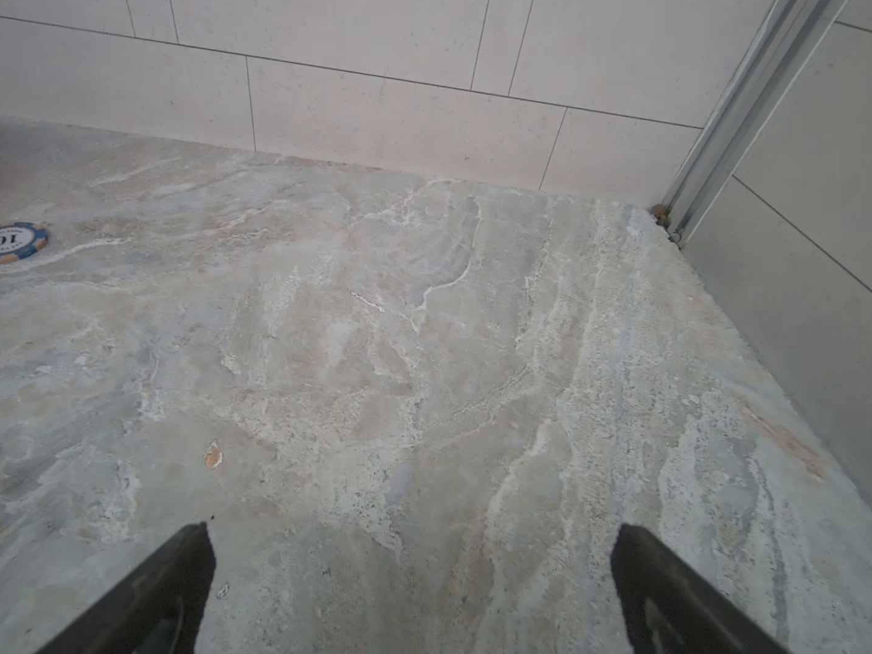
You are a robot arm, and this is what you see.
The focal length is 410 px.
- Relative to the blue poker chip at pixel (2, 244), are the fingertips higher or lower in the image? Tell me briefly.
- The fingertips are lower in the image.
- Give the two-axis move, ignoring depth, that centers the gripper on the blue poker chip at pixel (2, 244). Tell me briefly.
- That's 25.8 centimeters left and 0.6 centimeters up.
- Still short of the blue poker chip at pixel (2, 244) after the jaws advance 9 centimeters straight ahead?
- yes
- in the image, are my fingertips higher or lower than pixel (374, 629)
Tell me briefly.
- In the image, the fingertips appear higher than pixel (374, 629).
